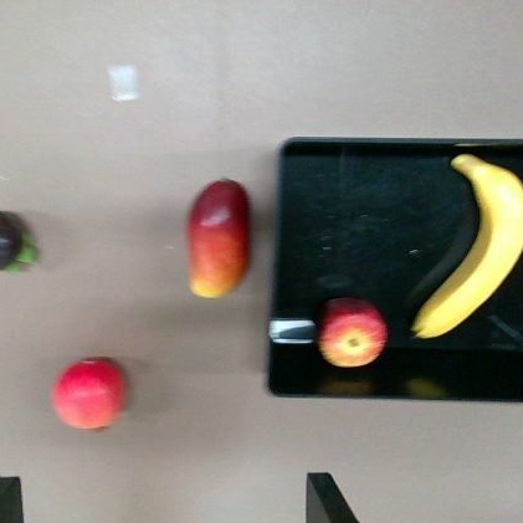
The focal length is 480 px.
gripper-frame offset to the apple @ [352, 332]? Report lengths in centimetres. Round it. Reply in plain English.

16 cm right, 1 cm up and 32 cm forward to reach the apple @ [352, 332].

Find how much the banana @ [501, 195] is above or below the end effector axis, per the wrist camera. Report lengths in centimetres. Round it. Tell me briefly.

About 14 cm up.

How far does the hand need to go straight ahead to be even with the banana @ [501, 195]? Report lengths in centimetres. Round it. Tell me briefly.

31 cm forward.

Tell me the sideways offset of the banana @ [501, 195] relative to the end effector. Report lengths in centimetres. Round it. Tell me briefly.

Roughly 30 cm right for the banana @ [501, 195].

